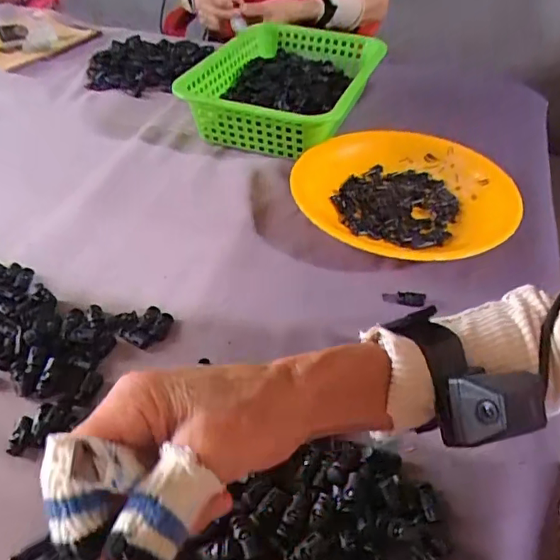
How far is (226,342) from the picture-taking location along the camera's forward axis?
454 millimetres

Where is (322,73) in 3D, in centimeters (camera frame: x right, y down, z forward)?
(6.0, -28.9, 72.9)

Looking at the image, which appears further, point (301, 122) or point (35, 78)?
point (35, 78)

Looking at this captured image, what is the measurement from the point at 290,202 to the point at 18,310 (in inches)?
11.96

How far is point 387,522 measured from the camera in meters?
0.33

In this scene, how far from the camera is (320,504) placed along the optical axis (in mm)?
336

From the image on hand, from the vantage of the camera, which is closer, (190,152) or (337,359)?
(337,359)

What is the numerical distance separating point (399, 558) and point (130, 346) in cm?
26.3

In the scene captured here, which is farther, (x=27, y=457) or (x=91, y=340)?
(x=91, y=340)

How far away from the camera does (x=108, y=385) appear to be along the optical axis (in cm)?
42.2

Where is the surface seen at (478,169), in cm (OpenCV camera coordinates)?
(23.6, -13.1, 62.2)

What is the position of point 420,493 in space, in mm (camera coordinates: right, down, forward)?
(96, 146, 357)

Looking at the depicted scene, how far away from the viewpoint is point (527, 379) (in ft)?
1.00

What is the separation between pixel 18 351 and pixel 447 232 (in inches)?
17.28

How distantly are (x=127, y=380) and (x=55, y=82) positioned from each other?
75.6cm

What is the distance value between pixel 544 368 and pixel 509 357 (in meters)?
0.03

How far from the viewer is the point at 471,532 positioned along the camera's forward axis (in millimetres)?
346

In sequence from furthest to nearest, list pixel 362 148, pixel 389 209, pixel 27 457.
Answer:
pixel 362 148 > pixel 389 209 > pixel 27 457

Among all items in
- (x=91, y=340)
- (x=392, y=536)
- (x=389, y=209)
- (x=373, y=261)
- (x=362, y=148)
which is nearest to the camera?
(x=392, y=536)

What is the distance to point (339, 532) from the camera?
1.080 feet

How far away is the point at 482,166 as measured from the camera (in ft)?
2.04

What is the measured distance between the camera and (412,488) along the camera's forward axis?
0.36 metres

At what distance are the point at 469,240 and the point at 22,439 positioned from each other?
0.44 m
